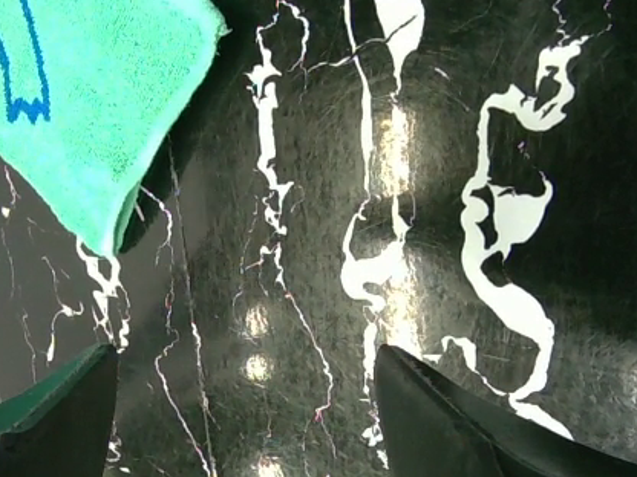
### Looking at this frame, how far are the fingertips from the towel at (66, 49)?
0.150 metres.

